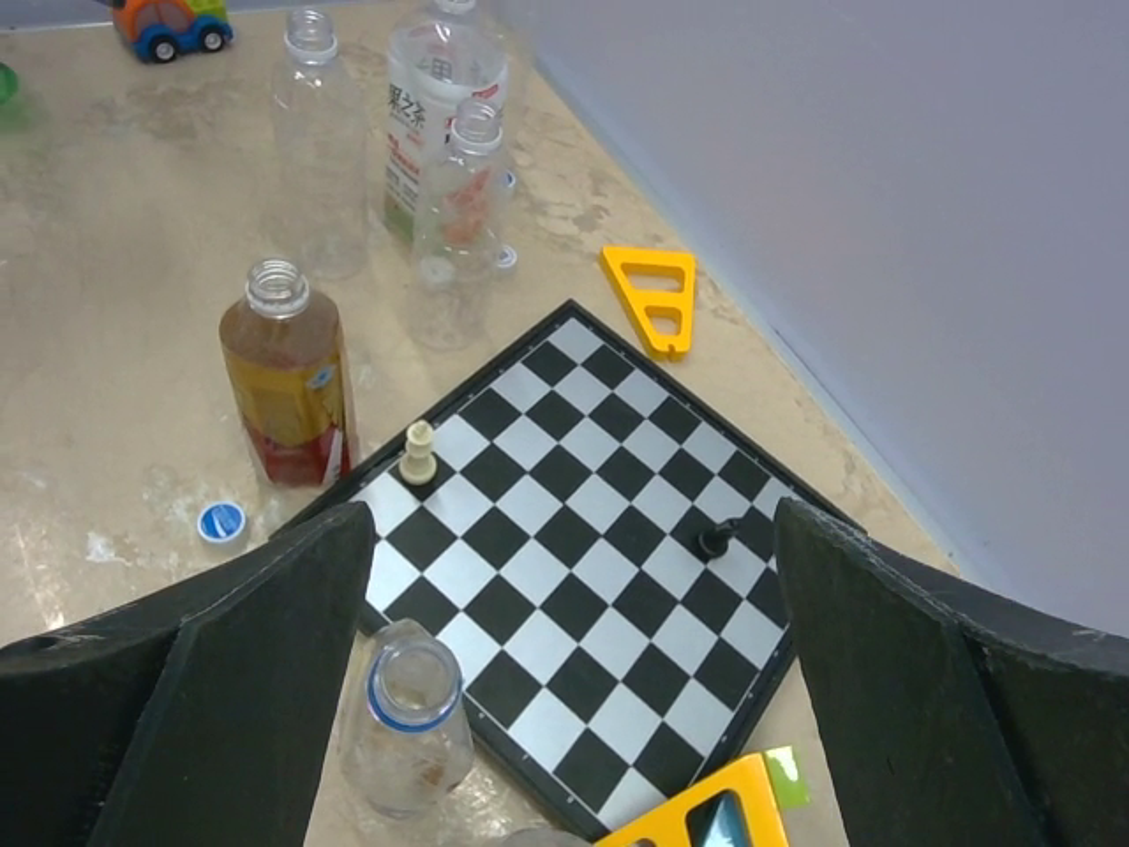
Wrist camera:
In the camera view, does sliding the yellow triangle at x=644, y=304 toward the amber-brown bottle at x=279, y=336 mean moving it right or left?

left

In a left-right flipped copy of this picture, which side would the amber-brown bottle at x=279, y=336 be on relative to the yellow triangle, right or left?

right

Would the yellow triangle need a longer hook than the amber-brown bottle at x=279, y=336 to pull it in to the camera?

yes

